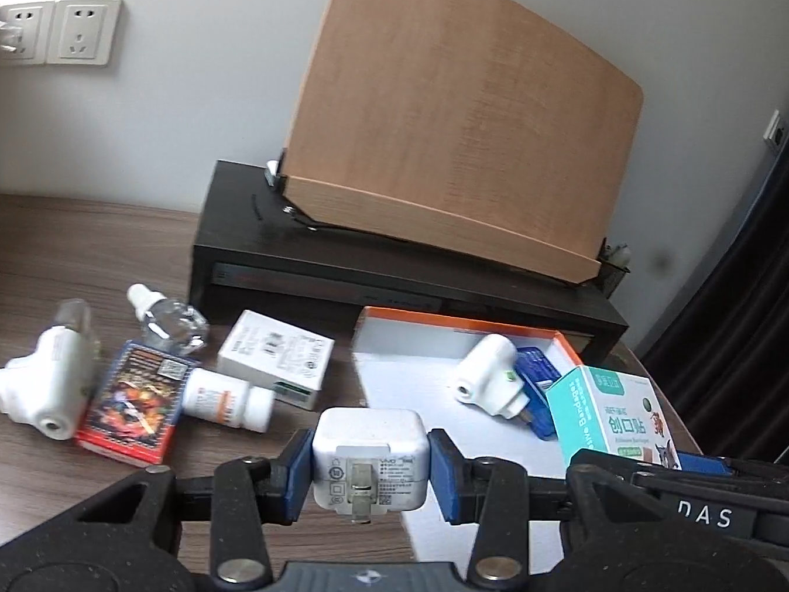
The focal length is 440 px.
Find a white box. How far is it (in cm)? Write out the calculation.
Location: (271, 353)
Endpoints: (225, 341), (323, 376)
Apparent size = √((323 - 225)² + (376 - 341)²) = 104 px
Physical size ≈ 7.7 cm
Distance from the camera = focal length × physical size / apparent size = 440 × 7.7 / 104 = 32.6 cm
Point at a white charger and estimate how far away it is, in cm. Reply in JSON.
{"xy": [368, 454], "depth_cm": 12.7}
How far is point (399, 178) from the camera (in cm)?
38.1
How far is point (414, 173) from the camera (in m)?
0.382
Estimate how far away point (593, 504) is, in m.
0.079
